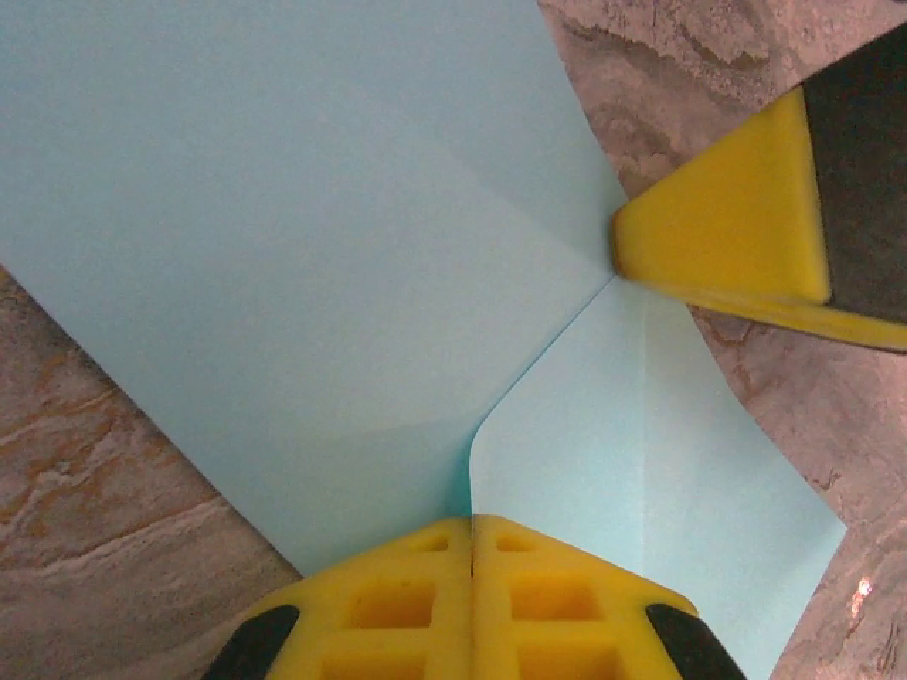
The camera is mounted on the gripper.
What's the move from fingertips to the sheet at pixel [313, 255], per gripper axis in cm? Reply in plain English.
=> The displacement from the fingertips to the sheet at pixel [313, 255] in the end-effector frame is 2.4 cm to the left, 4.7 cm up and 1.3 cm forward.
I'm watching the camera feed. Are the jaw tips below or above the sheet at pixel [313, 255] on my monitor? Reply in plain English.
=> The jaw tips appear below the sheet at pixel [313, 255] in the 2D image.
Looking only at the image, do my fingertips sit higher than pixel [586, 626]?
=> Yes.
